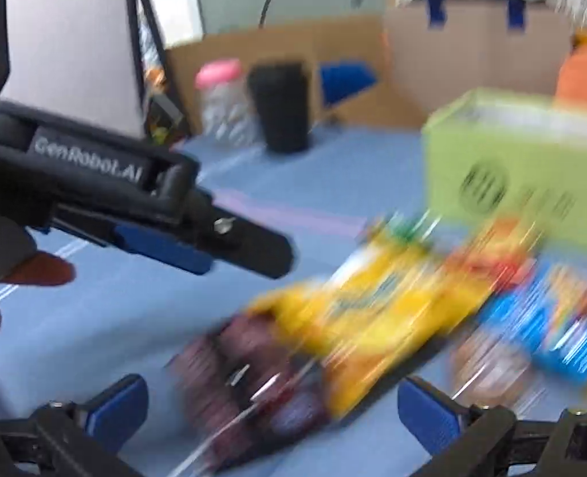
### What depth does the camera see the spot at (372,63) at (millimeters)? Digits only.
930

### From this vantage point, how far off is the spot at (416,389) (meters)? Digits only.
0.120

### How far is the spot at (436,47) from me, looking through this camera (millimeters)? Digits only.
843

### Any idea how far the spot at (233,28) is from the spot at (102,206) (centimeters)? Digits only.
160.4

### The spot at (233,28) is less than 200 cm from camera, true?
Yep.

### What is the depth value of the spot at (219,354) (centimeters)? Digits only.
19.8

